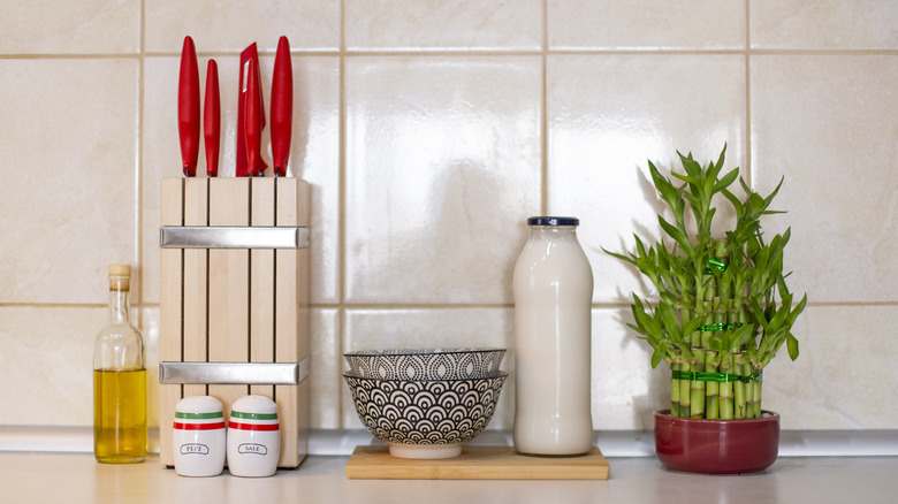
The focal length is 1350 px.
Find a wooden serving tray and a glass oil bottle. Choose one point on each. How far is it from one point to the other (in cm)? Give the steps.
Wooden serving tray: at (476, 466), depth ≈ 126.0 cm
Glass oil bottle: at (119, 380), depth ≈ 132.8 cm
Gap in the image plane ≈ 35.7 cm
Depth gap = 132.8 - 126.0 = 6.8 cm
Distance = √(gap in the image plane² + depth gap²) = √(35.7² + 6.8²) = 36.3 cm
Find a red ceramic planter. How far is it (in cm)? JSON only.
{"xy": [716, 443], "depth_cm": 125.4}
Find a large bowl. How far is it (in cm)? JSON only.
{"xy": [425, 412], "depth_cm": 125.0}
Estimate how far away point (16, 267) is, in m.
1.406
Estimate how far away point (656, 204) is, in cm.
138.7
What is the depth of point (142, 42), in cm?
140.6
